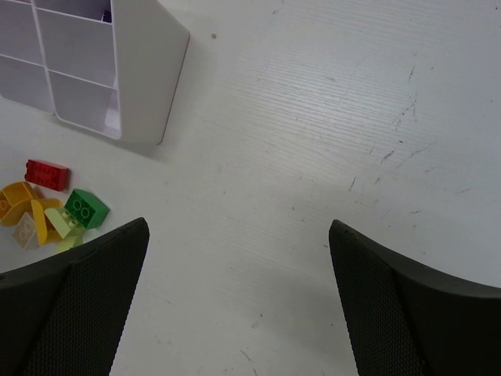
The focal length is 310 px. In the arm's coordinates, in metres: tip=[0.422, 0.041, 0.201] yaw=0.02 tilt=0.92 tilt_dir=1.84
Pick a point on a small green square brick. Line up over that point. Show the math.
Small green square brick: at (86, 207)
Spot straight below the gripper: (299, 206)
Gap right in the picture ≈ -0.270 m
Gap up in the picture ≈ -0.007 m
Picture right, in the arm's axes = (cos(yaw), sin(yaw)) = (cos(0.02), sin(0.02)) = (1.000, 0.020)
Picture up, in the arm's axes = (-sin(yaw), cos(yaw)) = (-0.020, 1.000)
Move = gap right × picture right + gap up × picture up = -0.270 × (1.000, 0.020) + (-0.007) × (-0.020, 1.000) = (-0.270, -0.012) m
New position = tip + move = (0.422, 0.041) + (-0.270, -0.012) = (0.152, 0.029) m
Distance to move = √((-0.270)² + (-0.012)²) = 0.270 m
Lined up before the move (within 0.02 m)? 0.270 ≥ 0.02, so no
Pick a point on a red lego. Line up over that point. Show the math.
Red lego: at (49, 175)
Spot straight below the gripper: (299, 206)
Gap right in the picture ≈ -0.337 m
Gap up in the picture ≈ 0.036 m
Picture right, in the arm's axes = (cos(yaw), sin(yaw)) = (cos(0.02), sin(0.02)) = (1.000, 0.020)
Picture up, in the arm's axes = (-sin(yaw), cos(yaw)) = (-0.020, 1.000)
Move = gap right × picture right + gap up × picture up = -0.337 × (1.000, 0.020) + 0.036 × (-0.020, 1.000) = (-0.338, 0.029) m
New position = tip + move = (0.422, 0.041) + (-0.338, 0.029) = (0.084, 0.070) m
Distance to move = √((-0.338)² + 0.029²) = 0.339 m
Lined up before the move (within 0.02 m)? 0.339 ≥ 0.02, so no
